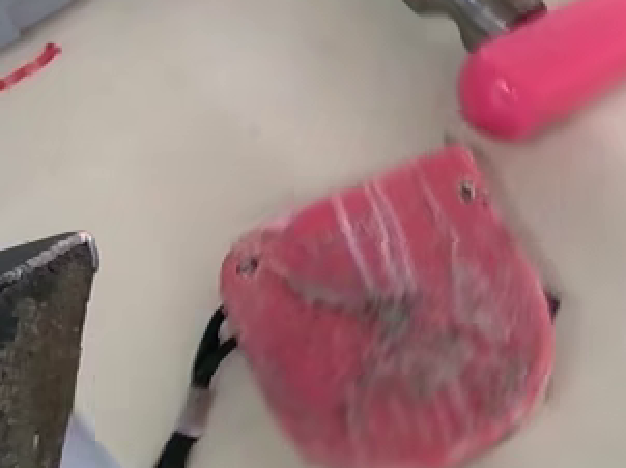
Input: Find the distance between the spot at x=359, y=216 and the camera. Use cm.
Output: 16.4 cm.
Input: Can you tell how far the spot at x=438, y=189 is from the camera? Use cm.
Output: 16.5 cm.
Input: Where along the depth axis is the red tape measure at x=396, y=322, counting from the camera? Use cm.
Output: 15.3 cm.
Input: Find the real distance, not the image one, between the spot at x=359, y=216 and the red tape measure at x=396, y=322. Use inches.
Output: 0.9 in.
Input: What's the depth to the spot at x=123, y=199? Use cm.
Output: 18.4 cm.
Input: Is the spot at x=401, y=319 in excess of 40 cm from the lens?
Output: Nope.
